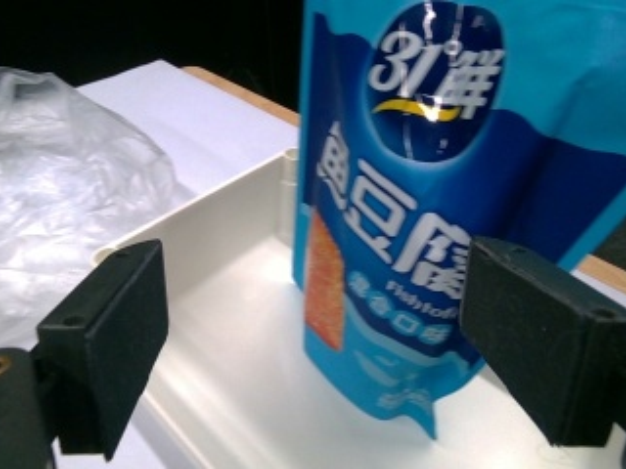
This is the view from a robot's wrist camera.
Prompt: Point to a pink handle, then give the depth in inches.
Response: I can't see the pink handle here.

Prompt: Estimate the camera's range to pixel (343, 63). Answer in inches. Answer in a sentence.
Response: I'd estimate 7.9 in.

